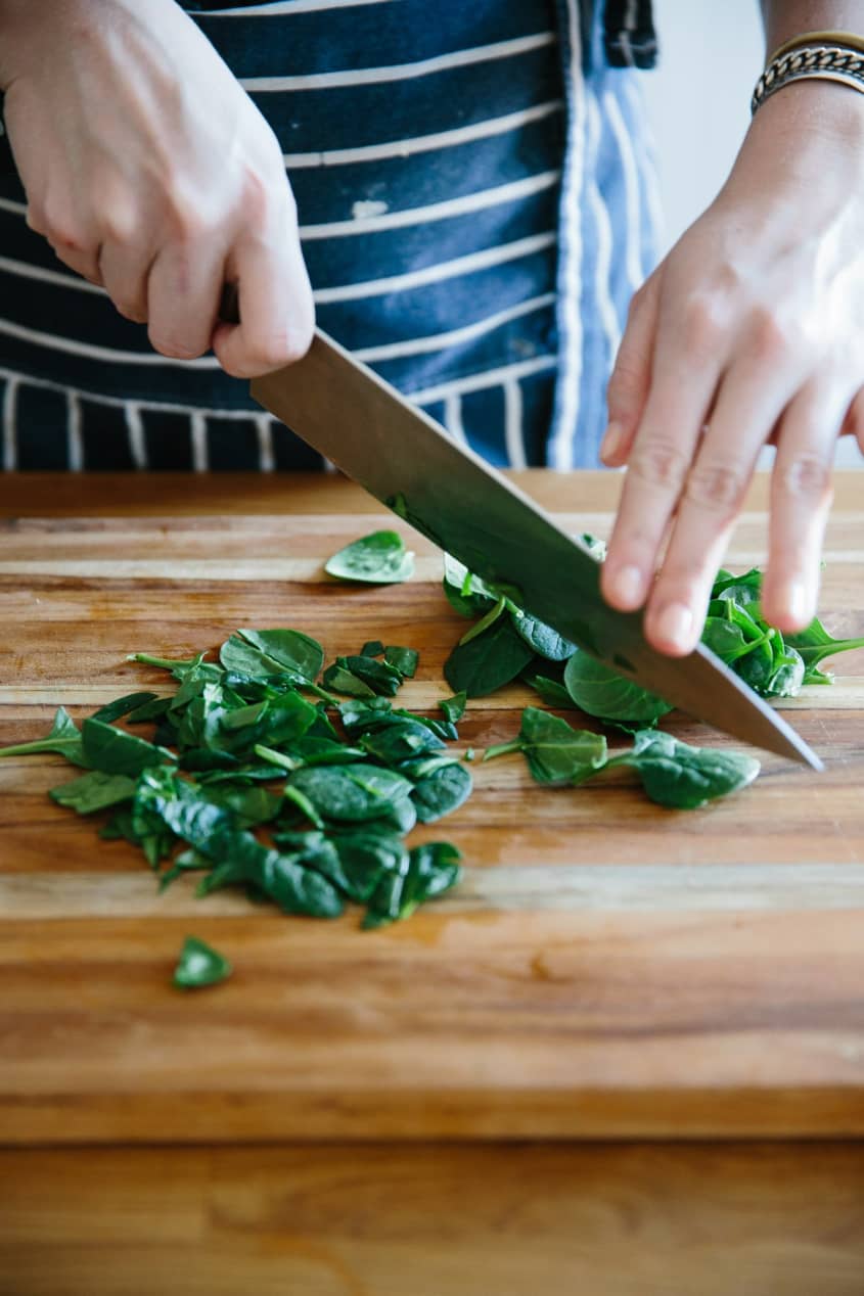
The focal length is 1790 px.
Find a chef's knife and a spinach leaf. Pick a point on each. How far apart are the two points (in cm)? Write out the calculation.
Chef's knife: pixel (497, 533), depth ≈ 52.3 cm
Spinach leaf: pixel (685, 770), depth ≈ 51.3 cm
Difference across the image ≈ 8.7 cm
Depth difference = 52.3 − 51.3 = 1.0 cm
Distance = √(difference across the image² + depth difference²) = √(8.7² + 1.0²) = 8.8 cm
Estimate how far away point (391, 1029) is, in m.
0.45
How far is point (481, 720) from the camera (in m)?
0.55
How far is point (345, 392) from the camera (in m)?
0.53
